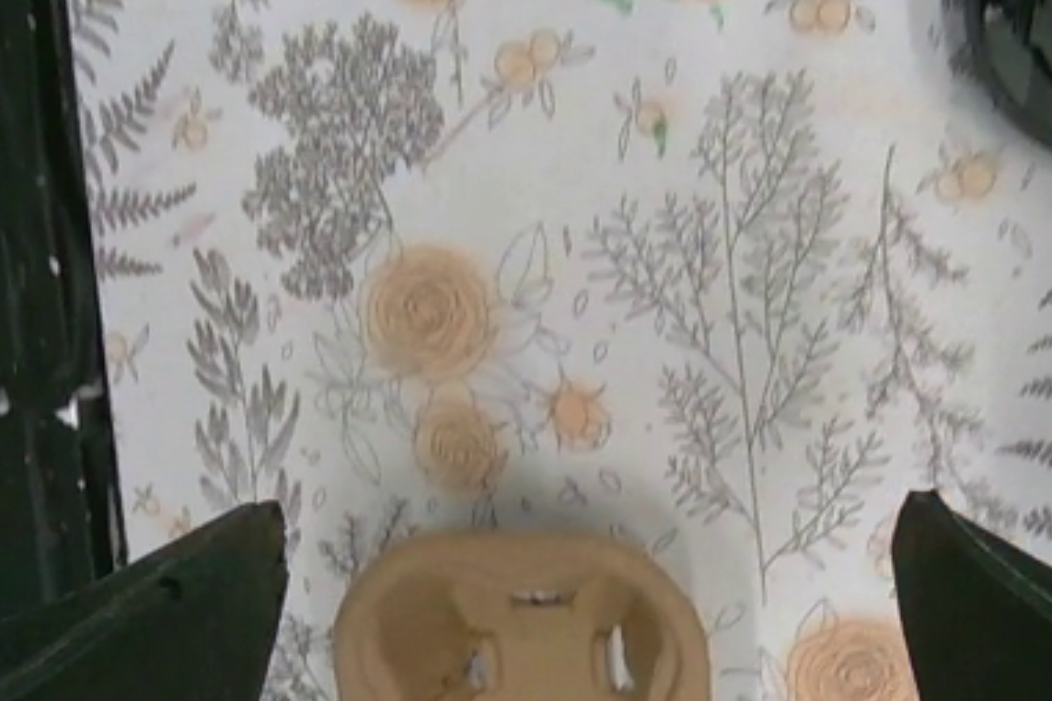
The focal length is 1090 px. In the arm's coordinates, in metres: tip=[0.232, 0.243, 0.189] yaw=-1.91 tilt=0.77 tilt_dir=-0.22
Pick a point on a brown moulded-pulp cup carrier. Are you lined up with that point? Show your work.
Brown moulded-pulp cup carrier: at (523, 674)
Spot straight below the gripper: (668, 388)
Offset right in the image: about -0.045 m
Offset up in the image: about -0.092 m
Image right, in the arm's axes = (cos(yaw), sin(yaw)) = (cos(-1.91), sin(-1.91)) = (-0.333, -0.943)
Image up, in the arm's axes = (-sin(yaw), cos(yaw)) = (0.943, -0.333)
Move = offset right * image right + offset up * image up = -0.045 * (-0.333, -0.943) + (-0.092) * (0.943, -0.333) = (-0.072, 0.073) m
New position = tip + move = (0.232, 0.243) + (-0.072, 0.073) = (0.160, 0.316) m
Distance to move = sqrt((-0.072)^2 + 0.073^2) = 0.103 m
Lined up (within 0.02 m)? 0.103 >= 0.02, so no
